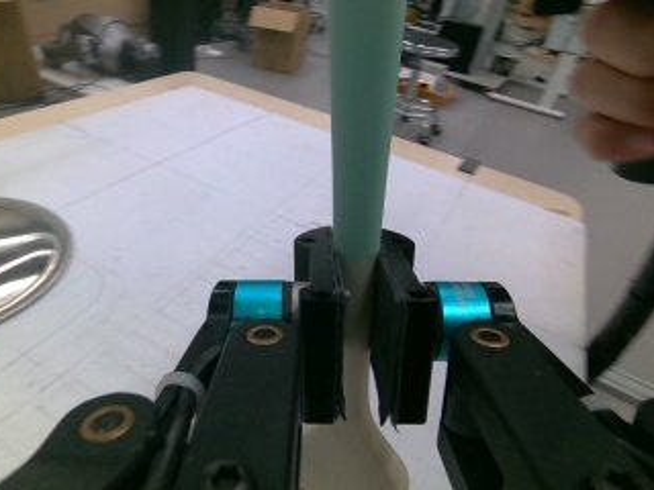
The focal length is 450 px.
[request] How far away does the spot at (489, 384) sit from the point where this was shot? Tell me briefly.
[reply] The depth is 61 mm.
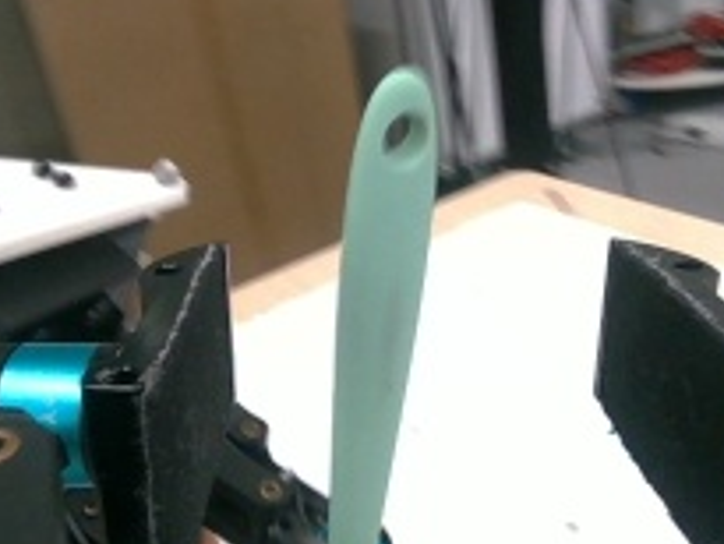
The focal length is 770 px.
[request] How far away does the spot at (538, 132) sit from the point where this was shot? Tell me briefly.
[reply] The depth is 1488 mm.
